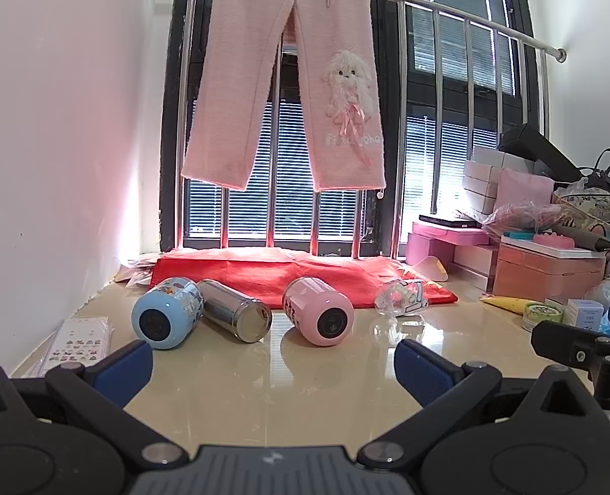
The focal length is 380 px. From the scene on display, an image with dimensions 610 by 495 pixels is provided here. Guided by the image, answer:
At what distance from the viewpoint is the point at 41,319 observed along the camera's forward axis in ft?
1.465

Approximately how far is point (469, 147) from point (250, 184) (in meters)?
0.732

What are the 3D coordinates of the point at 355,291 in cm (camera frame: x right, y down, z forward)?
(10.7, 9.4, 80.6)

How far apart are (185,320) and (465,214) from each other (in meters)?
0.909

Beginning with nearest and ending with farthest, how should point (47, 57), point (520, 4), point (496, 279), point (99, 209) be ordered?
point (47, 57), point (99, 209), point (496, 279), point (520, 4)

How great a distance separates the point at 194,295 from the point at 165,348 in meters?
0.091

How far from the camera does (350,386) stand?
0.429 metres

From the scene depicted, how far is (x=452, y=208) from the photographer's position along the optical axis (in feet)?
3.807

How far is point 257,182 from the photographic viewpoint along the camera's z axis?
1.088m

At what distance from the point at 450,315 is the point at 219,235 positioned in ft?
2.185

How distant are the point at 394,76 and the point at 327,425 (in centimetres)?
107.1

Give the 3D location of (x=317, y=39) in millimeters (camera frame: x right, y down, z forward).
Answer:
(44, -580, 948)

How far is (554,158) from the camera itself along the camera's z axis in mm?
969

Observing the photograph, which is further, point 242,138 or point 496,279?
point 242,138

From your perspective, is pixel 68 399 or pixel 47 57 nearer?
pixel 68 399

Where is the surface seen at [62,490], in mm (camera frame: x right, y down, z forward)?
(-37, 38, 41)

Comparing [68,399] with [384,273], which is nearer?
[68,399]

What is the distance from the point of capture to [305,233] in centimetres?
115.0

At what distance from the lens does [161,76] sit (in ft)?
3.319

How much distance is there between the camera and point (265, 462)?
56 mm

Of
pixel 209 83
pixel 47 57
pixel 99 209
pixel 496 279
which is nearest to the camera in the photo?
pixel 47 57

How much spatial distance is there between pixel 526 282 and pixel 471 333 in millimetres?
234

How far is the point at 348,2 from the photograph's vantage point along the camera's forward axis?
0.950 meters
